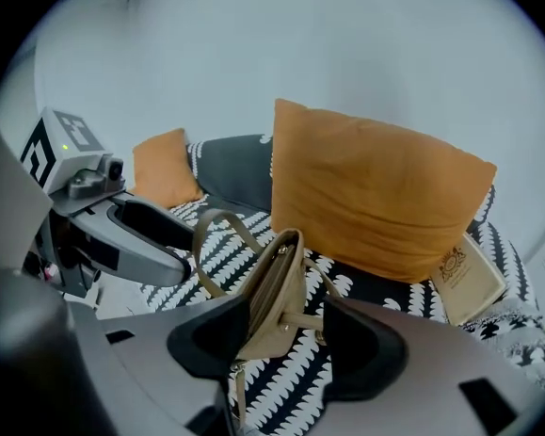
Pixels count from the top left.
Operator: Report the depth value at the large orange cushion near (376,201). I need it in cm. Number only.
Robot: 24.5
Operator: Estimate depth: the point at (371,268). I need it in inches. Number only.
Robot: 13.0
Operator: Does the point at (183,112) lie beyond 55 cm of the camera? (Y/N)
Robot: Y
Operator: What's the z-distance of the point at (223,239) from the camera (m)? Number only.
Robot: 0.508
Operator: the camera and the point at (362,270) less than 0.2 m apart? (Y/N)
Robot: N
